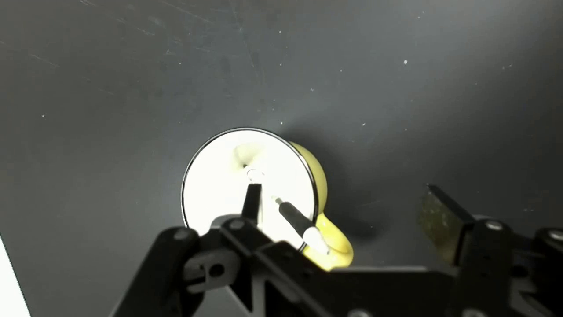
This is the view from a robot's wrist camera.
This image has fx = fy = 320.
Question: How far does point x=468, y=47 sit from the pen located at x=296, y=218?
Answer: 19.2 cm

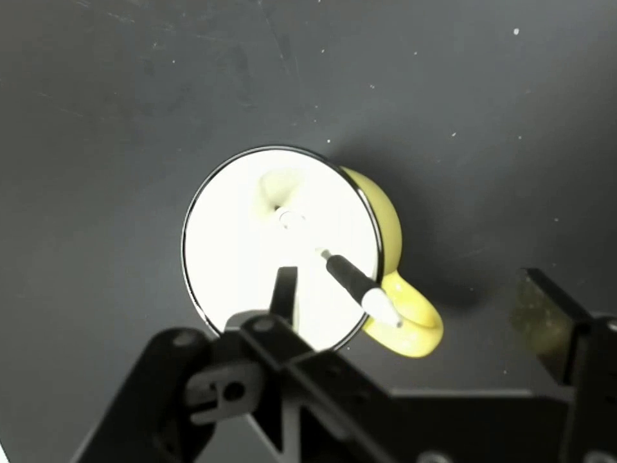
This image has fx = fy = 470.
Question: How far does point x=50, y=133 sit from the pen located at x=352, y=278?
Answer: 28.3 cm

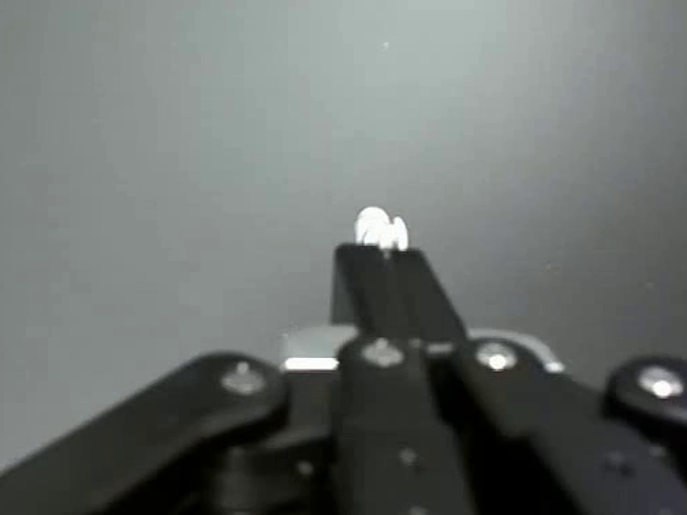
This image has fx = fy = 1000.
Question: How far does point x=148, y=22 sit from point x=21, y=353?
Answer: 13.3 cm

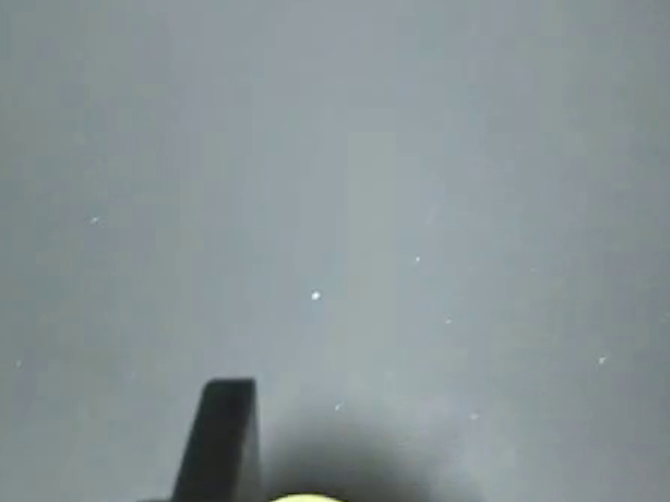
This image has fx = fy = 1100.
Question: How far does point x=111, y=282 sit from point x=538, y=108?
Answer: 23.6 cm

